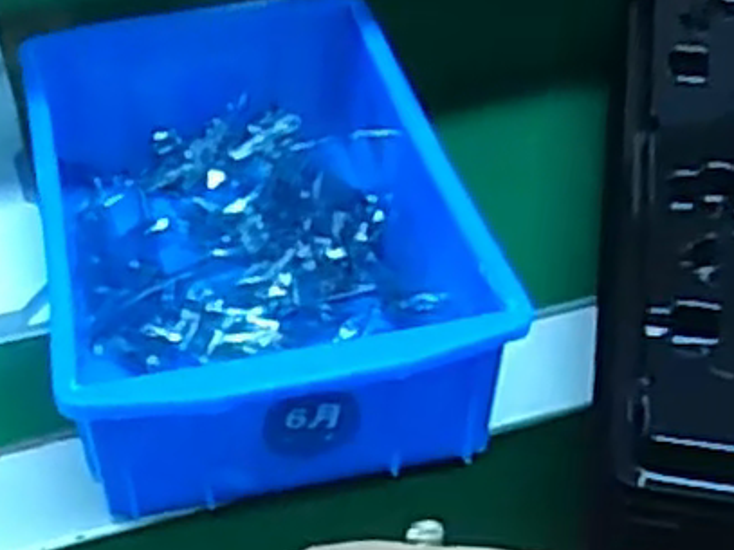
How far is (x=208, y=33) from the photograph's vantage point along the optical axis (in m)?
0.473

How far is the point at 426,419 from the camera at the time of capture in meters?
0.356

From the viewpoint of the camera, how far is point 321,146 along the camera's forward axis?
0.477 meters

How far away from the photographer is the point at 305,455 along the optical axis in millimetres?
354

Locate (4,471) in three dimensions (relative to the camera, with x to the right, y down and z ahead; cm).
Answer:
(-11.9, 6.4, 37.9)

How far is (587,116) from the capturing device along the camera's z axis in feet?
1.721

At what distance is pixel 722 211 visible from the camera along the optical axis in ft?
1.332

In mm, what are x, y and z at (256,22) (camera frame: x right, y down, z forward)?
(-44, -98, 474)

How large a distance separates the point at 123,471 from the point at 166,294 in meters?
0.092

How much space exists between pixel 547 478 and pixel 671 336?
0.202 ft

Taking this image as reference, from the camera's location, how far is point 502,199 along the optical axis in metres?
0.502

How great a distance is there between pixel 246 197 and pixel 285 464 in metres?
0.137

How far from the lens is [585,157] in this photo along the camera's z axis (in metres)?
0.508

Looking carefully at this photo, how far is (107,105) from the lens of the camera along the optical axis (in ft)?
1.548

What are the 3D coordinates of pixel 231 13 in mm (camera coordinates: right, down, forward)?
(-54, -102, 473)
